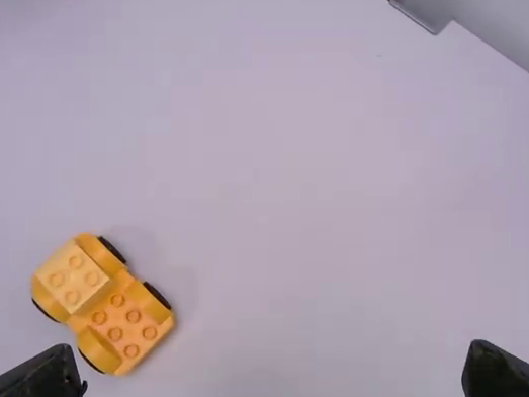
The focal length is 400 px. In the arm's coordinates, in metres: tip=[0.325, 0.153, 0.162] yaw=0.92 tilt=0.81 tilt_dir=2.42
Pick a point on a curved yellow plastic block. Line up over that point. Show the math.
Curved yellow plastic block: pixel (84, 287)
Going straight down, the gripper lands at: (253, 366)
Offset right in the image ≈ -0.110 m
Offset up in the image ≈ 0.048 m
Image right, in the arm's axes = (cos(yaw), sin(yaw)) = (cos(0.92), sin(0.92)) = (0.606, 0.796)
Image up, in the arm's axes = (-sin(yaw), cos(yaw)) = (-0.796, 0.606)
Move = offset right × image right + offset up × image up = -0.110 × (0.606, 0.796) + 0.048 × (-0.796, 0.606) = (-0.105, -0.058) m
New position = tip + move = (0.325, 0.153) + (-0.105, -0.058) = (0.220, 0.095) m
Distance to move = √((-0.105)² + (-0.058)²) = 0.120 m
Already lined up (within 0.02 m)? 0.120 ≥ 0.02, so no
